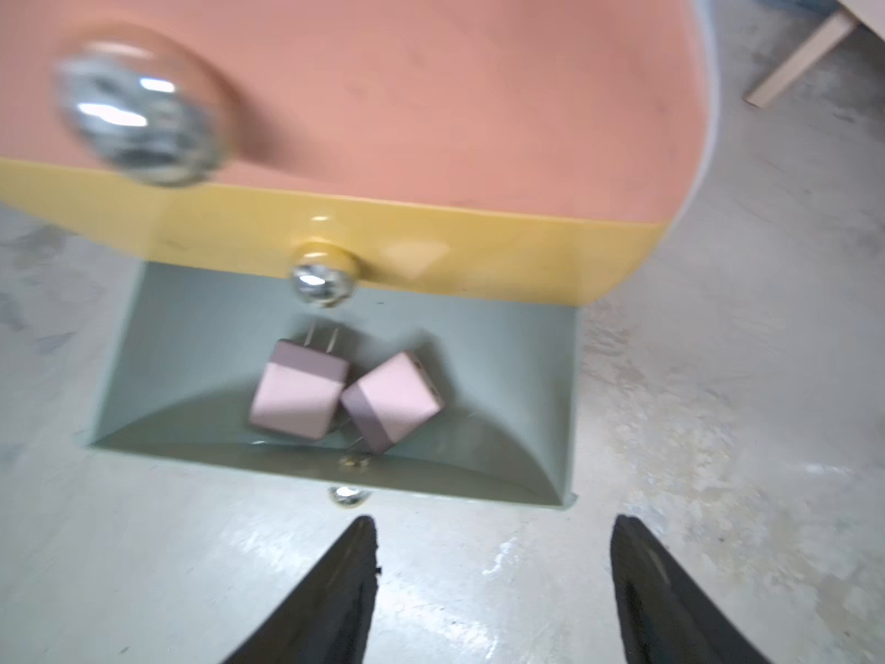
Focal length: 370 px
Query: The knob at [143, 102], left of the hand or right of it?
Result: It's left for the knob at [143, 102].
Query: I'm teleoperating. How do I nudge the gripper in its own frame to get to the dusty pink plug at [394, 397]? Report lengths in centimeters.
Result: Move 6.2 cm to the left, 4.4 cm down and 11.7 cm forward.
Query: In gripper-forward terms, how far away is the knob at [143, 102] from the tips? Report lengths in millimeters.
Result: I'd say 15 mm.
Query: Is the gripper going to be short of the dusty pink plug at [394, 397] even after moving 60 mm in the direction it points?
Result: Yes
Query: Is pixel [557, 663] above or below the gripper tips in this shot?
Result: Pixel [557, 663] appears below the gripper tips in the shot.
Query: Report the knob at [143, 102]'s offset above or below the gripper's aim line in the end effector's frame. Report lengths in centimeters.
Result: The gripper's vertical error to the knob at [143, 102], expressed in its own frame, is 9.2 cm up.
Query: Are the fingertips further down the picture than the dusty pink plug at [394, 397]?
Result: Yes.
